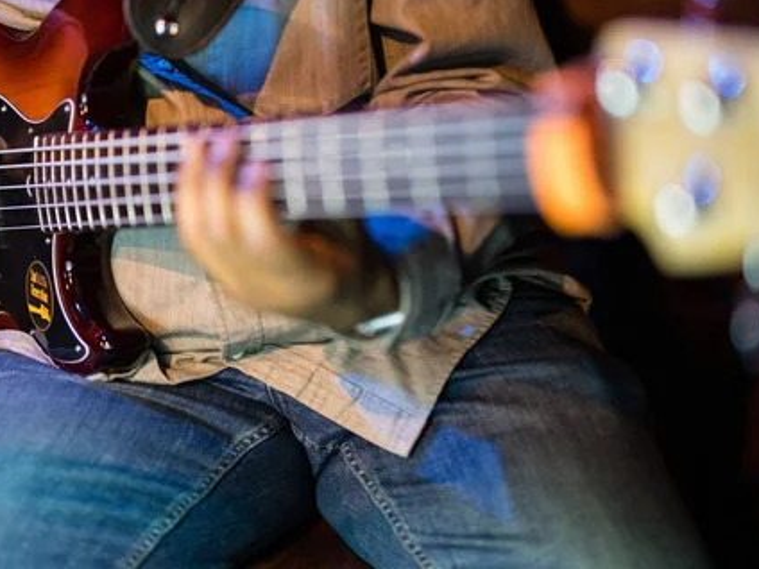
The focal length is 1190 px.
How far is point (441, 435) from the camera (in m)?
0.90
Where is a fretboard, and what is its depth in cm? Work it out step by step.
Position in the image: (294, 165)
Endpoints: (33, 183), (523, 154)
Size in pixels = sqrt((523 - 33)^2 + (183 - 154)^2) = 491 px
Real size ≈ 32.6 cm
Depth = focal length * real size / size in pixels = 1190 * 32.6 / 491 = 79.0 cm
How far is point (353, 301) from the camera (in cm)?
83.9
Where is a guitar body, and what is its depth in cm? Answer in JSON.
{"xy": [15, 117], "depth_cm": 100.5}
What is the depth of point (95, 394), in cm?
95.6
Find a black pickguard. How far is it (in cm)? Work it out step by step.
Position in the image: (15, 237)
Endpoints: (0, 97), (54, 358)
Size in pixels = sqrt((54 - 0)^2 + (358 - 97)^2) = 267 px
Real size ≈ 22.6 cm
Depth = focal length * real size / size in pixels = 1190 * 22.6 / 267 = 100.7 cm
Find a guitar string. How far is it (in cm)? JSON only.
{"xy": [274, 169], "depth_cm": 80.7}
